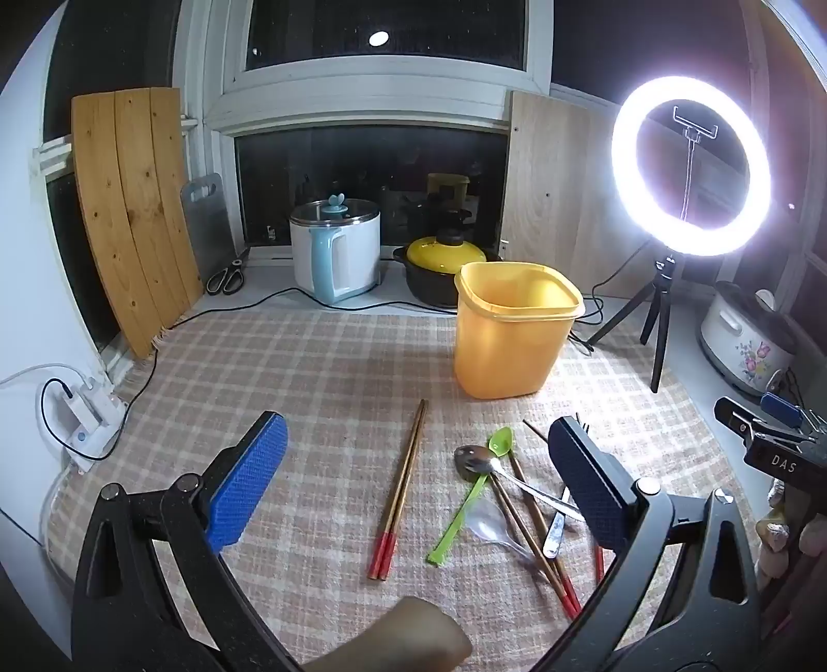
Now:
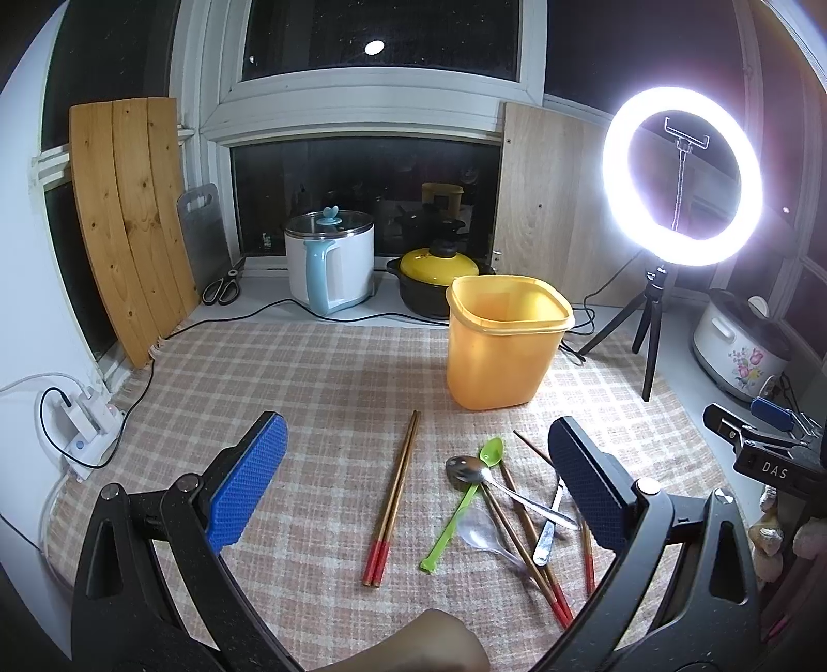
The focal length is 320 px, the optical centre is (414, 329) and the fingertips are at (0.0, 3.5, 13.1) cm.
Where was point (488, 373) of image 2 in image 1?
[496, 361]
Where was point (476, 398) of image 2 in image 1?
[485, 386]
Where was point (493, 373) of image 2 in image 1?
[502, 361]
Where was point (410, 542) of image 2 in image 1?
[417, 534]
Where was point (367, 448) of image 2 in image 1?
[373, 438]
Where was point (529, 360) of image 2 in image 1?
[538, 348]
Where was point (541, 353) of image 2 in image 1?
[550, 341]
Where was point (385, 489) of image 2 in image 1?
[392, 480]
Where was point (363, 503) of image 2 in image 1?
[369, 494]
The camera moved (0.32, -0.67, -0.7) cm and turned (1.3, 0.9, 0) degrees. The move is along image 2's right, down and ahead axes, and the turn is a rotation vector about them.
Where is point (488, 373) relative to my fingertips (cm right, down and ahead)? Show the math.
Match in image 1: (496, 361)
Lens distortion: small
With the camera's turn undone = (496, 361) rotated by (-1.3, -0.9, 0) degrees = (491, 368)
Parallax in y = 368 - 373 = -5 px, too small to triangulate
Depth by eye ≈ 35.5 cm
Right of the camera ≈ 8.4 cm
Down from the camera ≈ 5.1 cm
From the fingertips = (right, down, depth) - fingertips = (8.4, 5.1, 35.5) - (0.0, 3.5, 13.1) = (8.4, 1.6, 22.4) cm
Is that point where the fingertips would close? no
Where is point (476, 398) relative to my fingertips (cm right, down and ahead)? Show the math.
Match in image 1: (485, 386)
Lens distortion: small
With the camera's turn undone = (485, 386) rotated by (-1.3, -0.9, 0) degrees = (480, 393)
Parallax in y = 393 - 398 = -5 px, too small to triangulate
Depth by eye ≈ 38.4 cm
Right of the camera ≈ 7.7 cm
Down from the camera ≈ 8.6 cm
From the fingertips = (right, down, depth) - fingertips = (7.7, 8.6, 38.4) - (0.0, 3.5, 13.1) = (7.7, 5.1, 25.3) cm
Is that point where the fingertips would close? no
